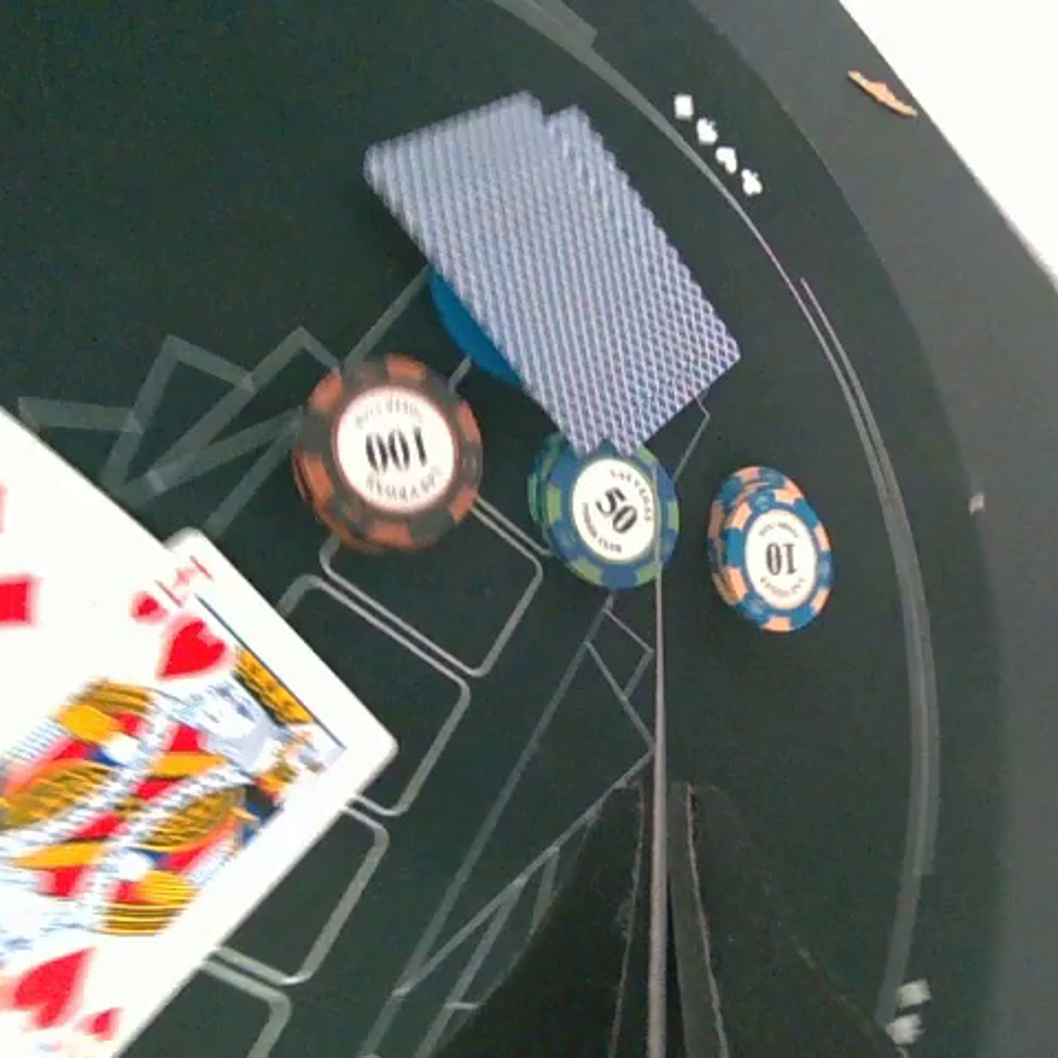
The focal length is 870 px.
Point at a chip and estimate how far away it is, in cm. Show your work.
Position in the image: (386, 457)
Edges: (317, 385), (456, 524)
Size in the image = sqrt((456 - 317)**2 + (524 - 385)**2) = 197 px
Real size ~ 4.0 cm
Depth = focal length * real size / size in the image = 870 * 4.0 / 197 = 17.7 cm
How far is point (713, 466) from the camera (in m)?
0.26
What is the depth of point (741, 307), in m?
0.27
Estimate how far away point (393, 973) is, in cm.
17.9
